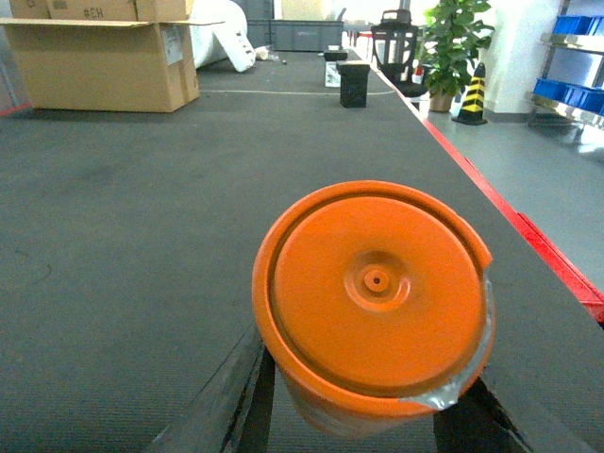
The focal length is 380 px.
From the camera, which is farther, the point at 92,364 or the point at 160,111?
the point at 160,111

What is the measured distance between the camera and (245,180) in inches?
29.32

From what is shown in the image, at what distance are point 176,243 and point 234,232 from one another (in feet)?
0.278

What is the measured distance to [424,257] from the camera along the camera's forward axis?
6.7 centimetres

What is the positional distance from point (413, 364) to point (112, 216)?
640mm

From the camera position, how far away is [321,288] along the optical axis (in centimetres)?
6.7

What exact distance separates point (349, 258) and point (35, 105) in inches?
57.83

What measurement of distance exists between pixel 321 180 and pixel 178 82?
2.428ft

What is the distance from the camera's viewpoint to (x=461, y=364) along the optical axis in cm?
6.5

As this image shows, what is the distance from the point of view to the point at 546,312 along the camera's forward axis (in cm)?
42.9

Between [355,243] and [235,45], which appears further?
[235,45]

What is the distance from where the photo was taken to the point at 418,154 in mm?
895

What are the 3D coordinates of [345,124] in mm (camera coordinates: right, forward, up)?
(109, 1097, 324)

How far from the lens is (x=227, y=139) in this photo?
0.966m

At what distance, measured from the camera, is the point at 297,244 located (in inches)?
2.72

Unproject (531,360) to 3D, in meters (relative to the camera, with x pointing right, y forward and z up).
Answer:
(0.221, 0.372, -0.123)

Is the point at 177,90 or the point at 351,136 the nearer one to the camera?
the point at 351,136
